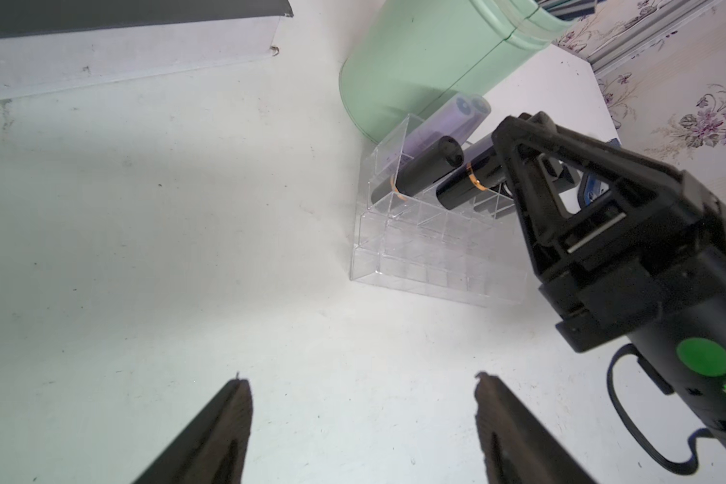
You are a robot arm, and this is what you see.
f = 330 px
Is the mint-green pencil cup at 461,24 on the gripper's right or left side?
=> Right.
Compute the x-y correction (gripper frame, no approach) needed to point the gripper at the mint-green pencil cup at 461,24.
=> 0.055 m right, 0.091 m up.
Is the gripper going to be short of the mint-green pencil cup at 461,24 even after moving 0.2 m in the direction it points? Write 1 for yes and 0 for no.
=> 0
